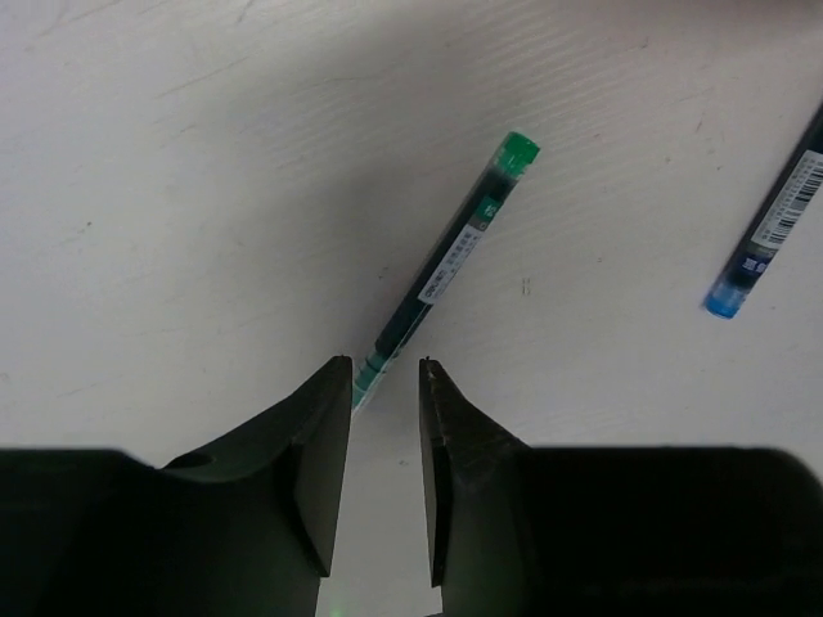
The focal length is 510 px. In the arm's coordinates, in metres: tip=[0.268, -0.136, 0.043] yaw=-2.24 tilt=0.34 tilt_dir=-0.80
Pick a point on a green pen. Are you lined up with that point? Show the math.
Green pen: at (518, 151)
Spot straight below the gripper: (383, 312)
Offset right in the picture ≈ 0.039 m
Offset up in the picture ≈ 0.057 m
Picture right, in the arm's axes = (cos(yaw), sin(yaw)) = (cos(-2.24), sin(-2.24)) = (-0.620, -0.784)
Picture up, in the arm's axes = (-sin(yaw), cos(yaw)) = (0.784, -0.620)
Move = offset right × picture right + offset up × picture up = 0.039 × (-0.620, -0.784) + 0.057 × (0.784, -0.620) = (0.021, -0.066) m
New position = tip + move = (0.268, -0.136) + (0.021, -0.066) = (0.289, -0.202) m
Length of the move = √(0.021² + (-0.066)²) = 0.069 m
Lined up (within 0.02 m)? 0.069 ≥ 0.02, so no
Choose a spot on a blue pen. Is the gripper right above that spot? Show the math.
Blue pen: at (799, 183)
Spot straight below the gripper: (383, 312)
Offset right in the picture ≈ 0.124 m
Offset up in the picture ≈ 0.047 m
Picture right, in the arm's axes = (cos(yaw), sin(yaw)) = (cos(-2.24), sin(-2.24)) = (-0.620, -0.784)
Picture up, in the arm's axes = (-sin(yaw), cos(yaw)) = (0.784, -0.620)
Move = offset right × picture right + offset up × picture up = 0.124 × (-0.620, -0.784) + 0.047 × (0.784, -0.620) = (-0.040, -0.126) m
New position = tip + move = (0.268, -0.136) + (-0.040, -0.126) = (0.228, -0.262) m
Length of the move = √((-0.040)² + (-0.126)²) = 0.132 m
Lined up (within 0.02 m)? 0.132 ≥ 0.02, so no
